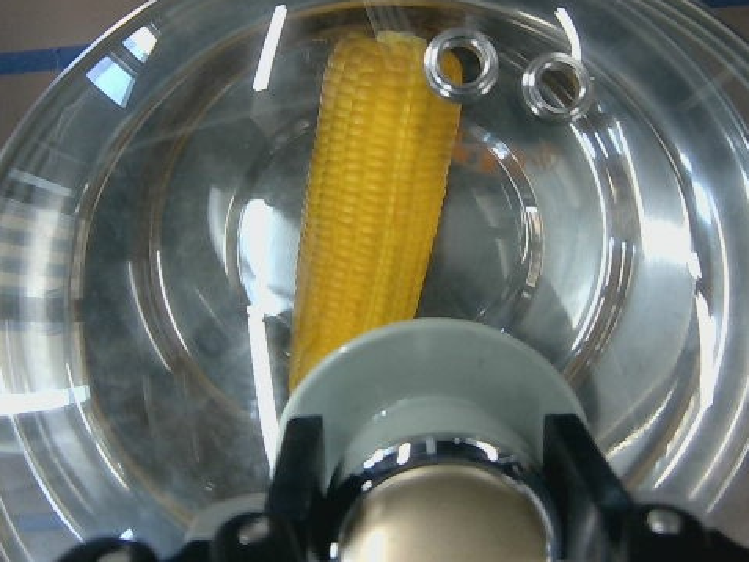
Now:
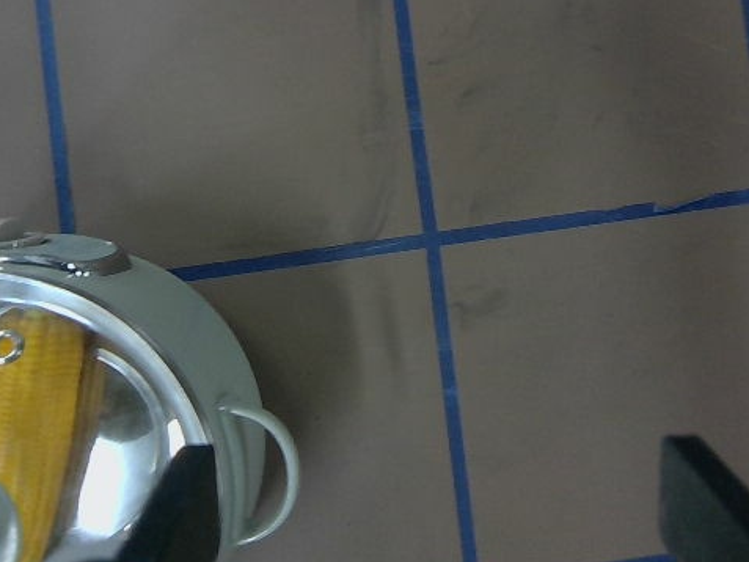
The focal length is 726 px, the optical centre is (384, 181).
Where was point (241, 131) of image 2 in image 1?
out of view
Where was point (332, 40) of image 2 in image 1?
out of view
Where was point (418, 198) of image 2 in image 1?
out of view
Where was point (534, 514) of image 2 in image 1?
out of view
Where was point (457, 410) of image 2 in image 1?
out of view
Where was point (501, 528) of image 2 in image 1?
out of view
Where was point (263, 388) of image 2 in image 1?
hidden
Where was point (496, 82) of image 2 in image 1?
out of view
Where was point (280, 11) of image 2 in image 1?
out of view
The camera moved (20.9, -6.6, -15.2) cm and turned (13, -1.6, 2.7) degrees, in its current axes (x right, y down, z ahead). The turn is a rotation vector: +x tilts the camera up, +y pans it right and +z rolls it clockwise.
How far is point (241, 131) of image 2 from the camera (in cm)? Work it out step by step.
Same point in image 1: out of view, so can't triangulate
Estimated depth ≈ 48.9 cm
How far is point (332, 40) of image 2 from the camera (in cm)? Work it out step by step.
Same point in image 1: out of view, so can't triangulate
Estimated depth ≈ 49.0 cm
